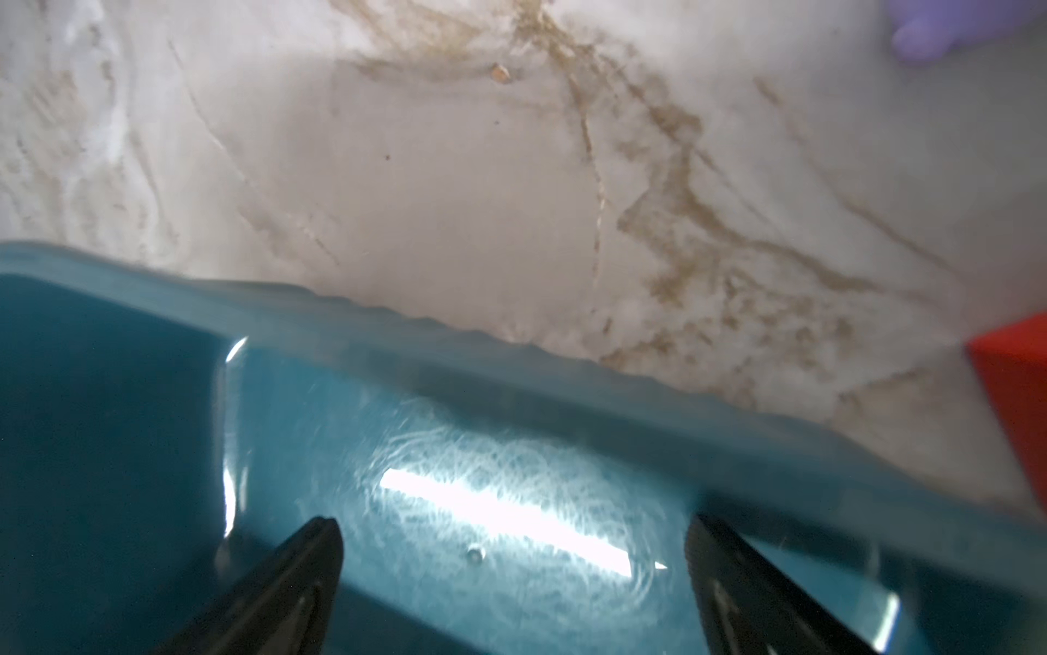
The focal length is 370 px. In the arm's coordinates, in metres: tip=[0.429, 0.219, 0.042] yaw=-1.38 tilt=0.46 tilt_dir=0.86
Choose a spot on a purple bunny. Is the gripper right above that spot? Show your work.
Purple bunny: at (936, 25)
Where the gripper would land: (536, 494)
Gap right in the image ≈ 0.082 m
Gap up in the image ≈ 0.108 m
Image right, in the arm's axes = (cos(yaw), sin(yaw)) = (cos(-1.38), sin(-1.38)) = (0.190, -0.982)
Image up, in the arm's axes = (-sin(yaw), cos(yaw)) = (0.982, 0.190)
Move = gap right × image right + gap up × image up = 0.082 × (0.190, -0.982) + 0.108 × (0.982, 0.190) = (0.122, -0.060) m
Goal = tip + move = (0.429, 0.219) + (0.122, -0.060) = (0.551, 0.159) m
Length of the move = √(0.122² + (-0.060)²) = 0.136 m
Lined up (within 0.02 m)? 0.136 ≥ 0.02, so no
